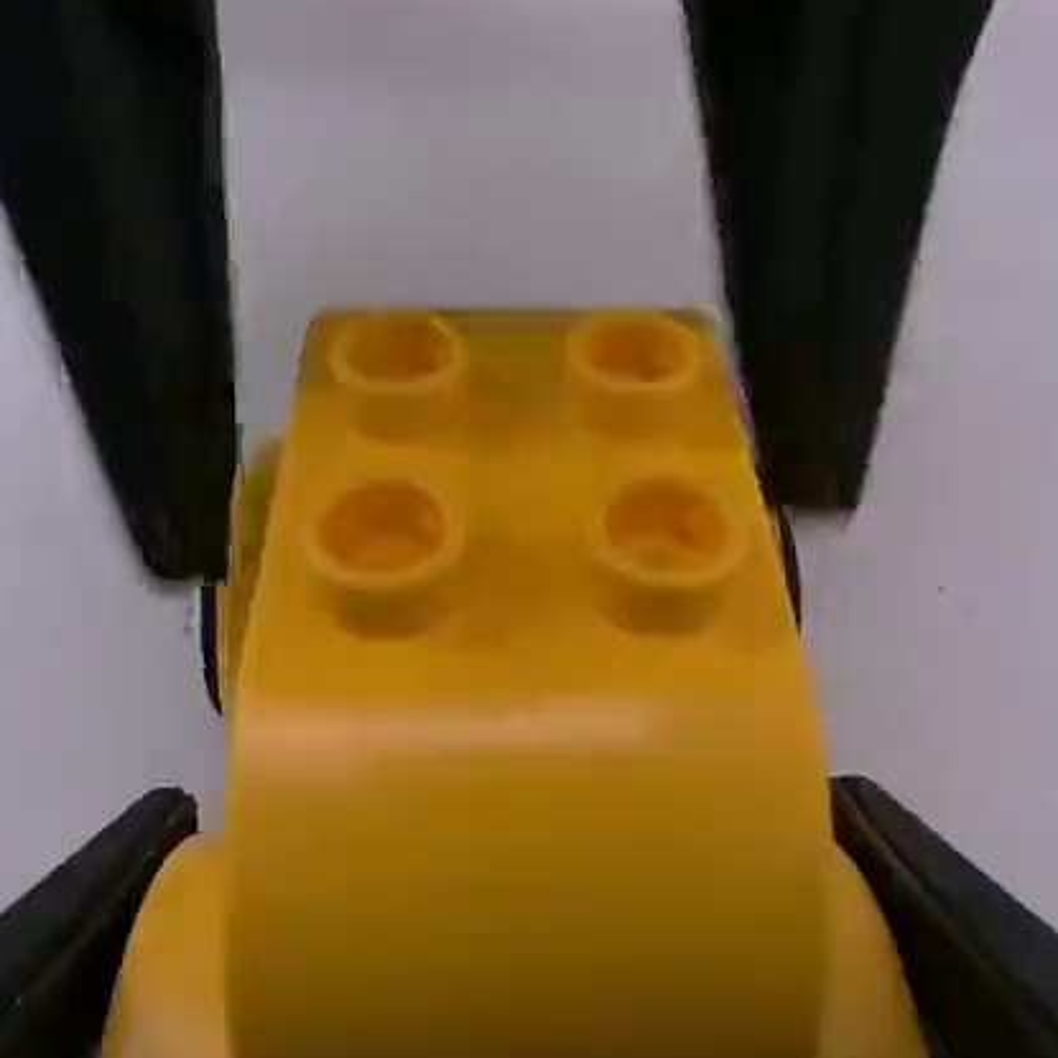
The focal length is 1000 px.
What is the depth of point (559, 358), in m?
0.081
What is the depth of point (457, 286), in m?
0.184
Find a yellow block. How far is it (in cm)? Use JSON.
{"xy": [529, 781], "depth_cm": 5.8}
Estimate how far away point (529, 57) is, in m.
0.256
